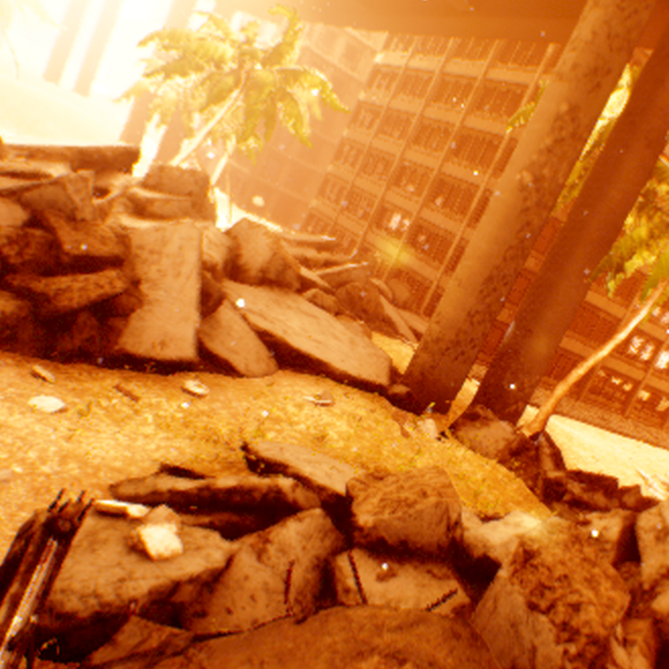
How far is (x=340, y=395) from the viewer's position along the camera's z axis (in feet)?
50.5

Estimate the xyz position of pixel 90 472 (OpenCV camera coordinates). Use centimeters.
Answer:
(-293, 176, 878)

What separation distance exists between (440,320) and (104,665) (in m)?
14.8

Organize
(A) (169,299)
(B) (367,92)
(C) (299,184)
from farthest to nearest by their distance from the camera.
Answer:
(C) (299,184), (B) (367,92), (A) (169,299)

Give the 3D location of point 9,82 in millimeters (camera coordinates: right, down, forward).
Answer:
(-26496, -21076, 62869)

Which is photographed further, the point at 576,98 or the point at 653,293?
the point at 653,293

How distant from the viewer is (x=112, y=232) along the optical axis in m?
13.4

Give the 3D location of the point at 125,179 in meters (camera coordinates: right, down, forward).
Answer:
(-5.71, -4.34, 20.44)

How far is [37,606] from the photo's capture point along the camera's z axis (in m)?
4.19

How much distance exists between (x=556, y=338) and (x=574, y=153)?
18.3ft

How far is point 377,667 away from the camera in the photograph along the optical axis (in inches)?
161

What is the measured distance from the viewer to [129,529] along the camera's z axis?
272 inches

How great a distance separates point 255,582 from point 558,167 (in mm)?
14189

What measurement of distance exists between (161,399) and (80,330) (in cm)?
175

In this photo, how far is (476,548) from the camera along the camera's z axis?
24.9ft

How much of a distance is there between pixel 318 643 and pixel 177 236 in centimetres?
1129

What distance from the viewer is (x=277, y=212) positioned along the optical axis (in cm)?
7006

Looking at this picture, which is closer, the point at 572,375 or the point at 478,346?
the point at 478,346

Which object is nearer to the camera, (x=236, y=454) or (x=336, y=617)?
(x=336, y=617)

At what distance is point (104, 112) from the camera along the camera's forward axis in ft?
249

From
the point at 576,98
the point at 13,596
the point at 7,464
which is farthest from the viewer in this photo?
the point at 576,98

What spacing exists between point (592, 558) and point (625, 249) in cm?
1433

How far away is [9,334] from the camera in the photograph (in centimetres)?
1139
